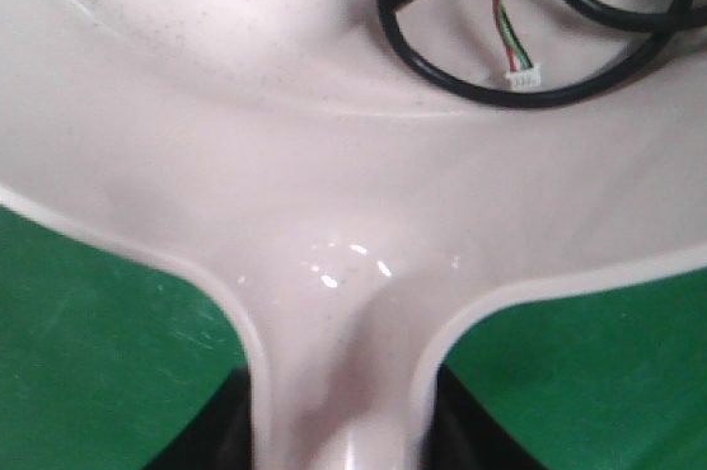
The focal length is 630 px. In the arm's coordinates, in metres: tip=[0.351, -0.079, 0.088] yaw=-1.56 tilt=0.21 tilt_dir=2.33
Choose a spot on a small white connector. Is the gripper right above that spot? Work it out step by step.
Small white connector: pixel (524, 80)
Spot straight below the gripper: (343, 405)
Gap right in the picture ≈ 0.033 m
Gap up in the picture ≈ 0.049 m
Picture right, in the arm's axes = (cos(yaw), sin(yaw)) = (cos(-1.56), sin(-1.56)) = (0.011, -1.000)
Picture up, in the arm's axes = (-sin(yaw), cos(yaw)) = (1.000, 0.011)
Move = gap right × picture right + gap up × picture up = 0.033 × (0.011, -1.000) + 0.049 × (1.000, 0.011) = (0.049, -0.032) m
Goal = tip + move = (0.351, -0.079) + (0.049, -0.032) = (0.400, -0.111) m
Length of the move = √(0.049² + (-0.032)²) = 0.059 m
Lined up (within 0.02 m)? 0.059 ≥ 0.02, so no
